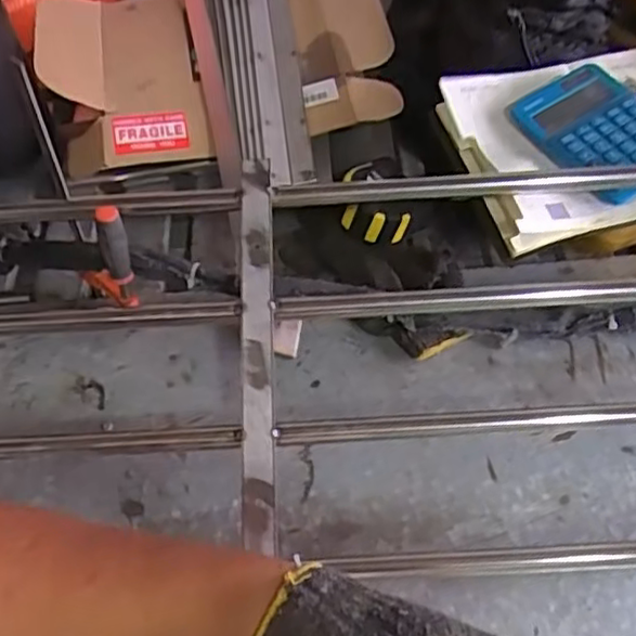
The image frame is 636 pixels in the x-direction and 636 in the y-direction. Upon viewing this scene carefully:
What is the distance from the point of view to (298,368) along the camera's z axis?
24.82 inches

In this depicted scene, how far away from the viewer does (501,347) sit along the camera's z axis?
2.041ft

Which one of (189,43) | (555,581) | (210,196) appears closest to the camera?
(555,581)

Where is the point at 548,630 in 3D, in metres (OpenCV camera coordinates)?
(0.164, 0.222, 0.491)

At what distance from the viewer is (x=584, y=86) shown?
0.65 m

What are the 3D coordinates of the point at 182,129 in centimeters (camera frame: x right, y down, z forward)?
(-13.7, -19.1, 73.7)

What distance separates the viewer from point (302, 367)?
0.63 m

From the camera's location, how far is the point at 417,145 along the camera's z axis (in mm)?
804

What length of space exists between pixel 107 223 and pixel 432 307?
0.26 m

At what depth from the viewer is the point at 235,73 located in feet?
2.54

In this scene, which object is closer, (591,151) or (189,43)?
(591,151)

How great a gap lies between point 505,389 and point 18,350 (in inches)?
17.26

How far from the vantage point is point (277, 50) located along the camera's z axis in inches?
30.84

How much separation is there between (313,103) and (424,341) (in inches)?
11.24

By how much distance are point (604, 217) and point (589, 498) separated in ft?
0.77

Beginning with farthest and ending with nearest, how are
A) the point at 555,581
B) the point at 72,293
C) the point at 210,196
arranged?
the point at 72,293 → the point at 210,196 → the point at 555,581

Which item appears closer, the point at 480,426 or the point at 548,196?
the point at 480,426

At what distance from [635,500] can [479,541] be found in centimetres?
12.7

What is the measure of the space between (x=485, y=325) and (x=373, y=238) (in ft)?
0.48

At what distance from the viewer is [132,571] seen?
0.31m

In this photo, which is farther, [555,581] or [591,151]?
[591,151]

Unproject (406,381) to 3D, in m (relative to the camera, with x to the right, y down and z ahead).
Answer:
(0.077, 0.056, 0.613)

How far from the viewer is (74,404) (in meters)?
0.62
